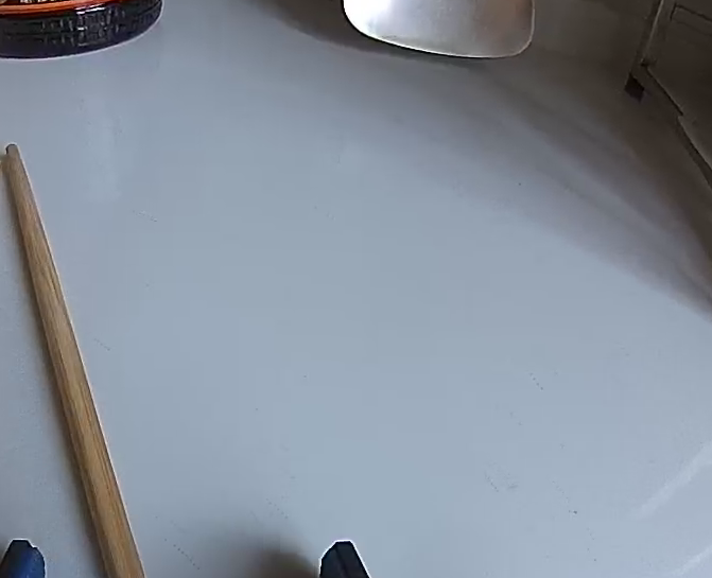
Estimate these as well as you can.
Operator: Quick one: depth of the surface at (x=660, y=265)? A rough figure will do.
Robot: 24 centimeters.
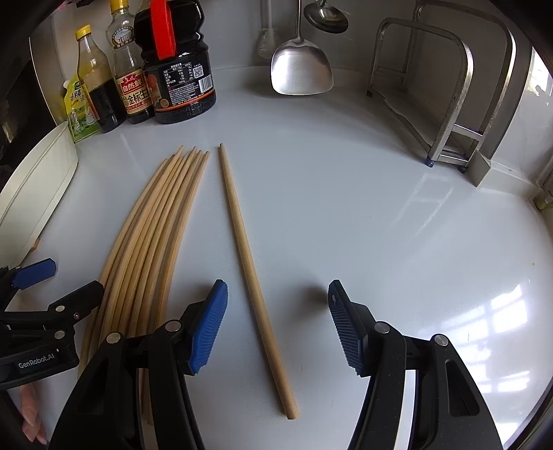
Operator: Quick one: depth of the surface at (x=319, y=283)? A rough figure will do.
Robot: 13 centimeters.
